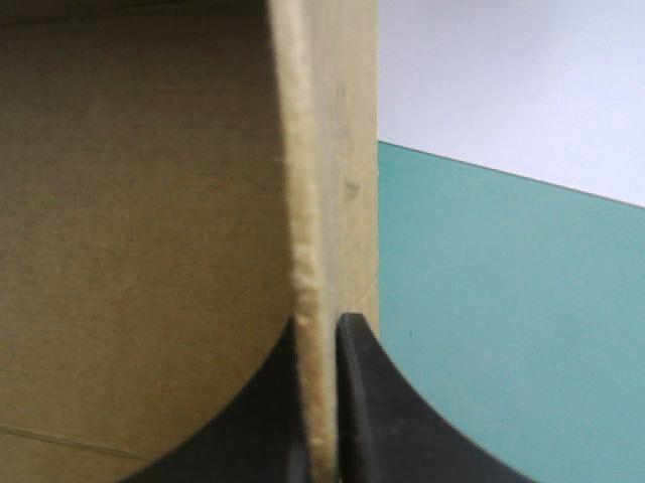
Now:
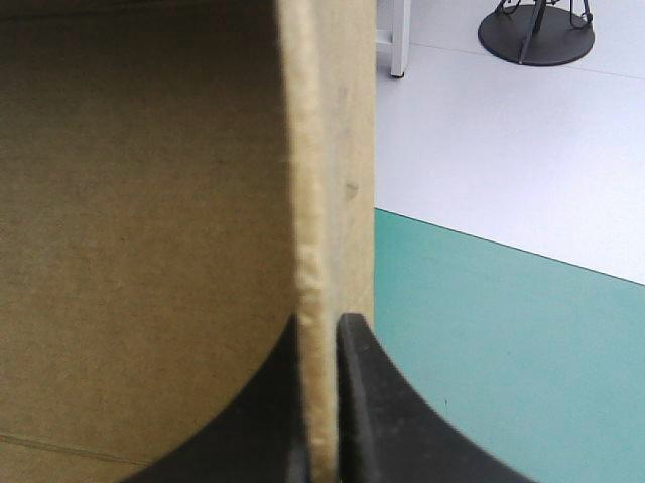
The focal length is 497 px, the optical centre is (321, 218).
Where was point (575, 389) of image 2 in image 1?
[542, 310]
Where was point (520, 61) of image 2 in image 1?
out of view
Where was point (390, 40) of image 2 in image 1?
out of view
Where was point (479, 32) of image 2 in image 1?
out of view
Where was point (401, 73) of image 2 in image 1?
out of view
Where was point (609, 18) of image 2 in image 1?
out of view
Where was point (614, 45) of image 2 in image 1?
out of view
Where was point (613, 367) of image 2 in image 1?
[581, 286]
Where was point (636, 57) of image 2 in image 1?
out of view
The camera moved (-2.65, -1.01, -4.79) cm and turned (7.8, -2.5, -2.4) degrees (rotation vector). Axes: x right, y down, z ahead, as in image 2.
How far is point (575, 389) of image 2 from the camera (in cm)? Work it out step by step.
Match in image 1: (542, 310)
Lens distortion: small
With the camera's turn undone = (542, 310) rotated by (-7.8, 2.5, 2.4) degrees = (572, 395)
Parallax in y = 395 - 389 = 6 px, too small to triangulate
Depth by eye: about 50.6 cm
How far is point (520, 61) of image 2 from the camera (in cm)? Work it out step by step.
Match in image 1: out of view, so can't triangulate
Depth by eye: about 225.9 cm
